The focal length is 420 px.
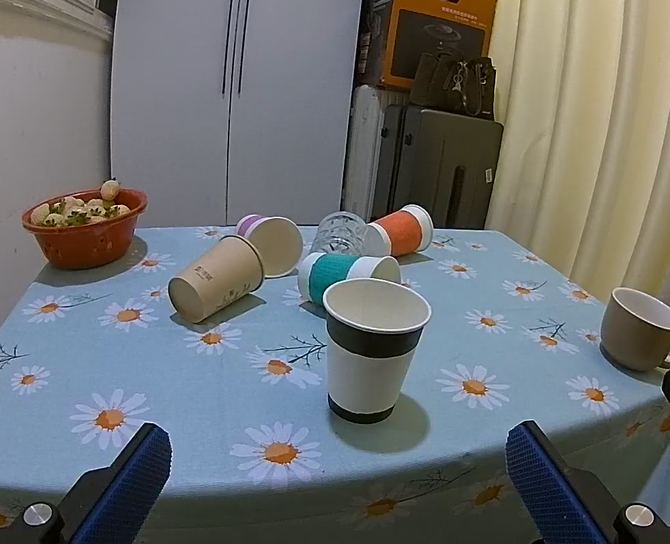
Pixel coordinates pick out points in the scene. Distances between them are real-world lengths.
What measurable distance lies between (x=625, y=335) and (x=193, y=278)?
0.46 m

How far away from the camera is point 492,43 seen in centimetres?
141.4

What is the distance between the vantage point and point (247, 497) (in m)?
0.24

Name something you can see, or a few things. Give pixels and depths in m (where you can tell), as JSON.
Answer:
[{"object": "pink cup", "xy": [271, 243], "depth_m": 0.506}, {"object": "kraft cup", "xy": [217, 281], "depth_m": 0.402}, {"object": "teal-banded cup", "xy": [343, 274]}, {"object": "beige mug", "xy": [640, 328], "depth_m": 0.364}, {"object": "clear glass", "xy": [340, 233]}, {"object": "orange-banded cup", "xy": [401, 231], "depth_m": 0.588}]

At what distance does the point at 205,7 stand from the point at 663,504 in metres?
1.95

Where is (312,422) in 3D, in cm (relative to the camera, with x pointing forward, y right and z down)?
(30.1, -1.7, 11.2)

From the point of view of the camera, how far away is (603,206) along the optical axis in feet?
3.30

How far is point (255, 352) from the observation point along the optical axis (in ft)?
1.23

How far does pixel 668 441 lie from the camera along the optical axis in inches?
15.06

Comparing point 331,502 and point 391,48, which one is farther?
point 391,48

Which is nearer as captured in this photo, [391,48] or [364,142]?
[391,48]

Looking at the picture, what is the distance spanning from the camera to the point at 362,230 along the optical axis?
0.54 m

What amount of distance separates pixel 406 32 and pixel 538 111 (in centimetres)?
55.9

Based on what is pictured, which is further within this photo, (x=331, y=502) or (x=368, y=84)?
(x=368, y=84)

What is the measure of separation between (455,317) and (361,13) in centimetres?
160.8

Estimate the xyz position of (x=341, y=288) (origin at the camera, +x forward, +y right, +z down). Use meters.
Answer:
(0.310, 0.005, 0.012)

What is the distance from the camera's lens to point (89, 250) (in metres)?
0.47

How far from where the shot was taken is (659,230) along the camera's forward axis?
2.642ft
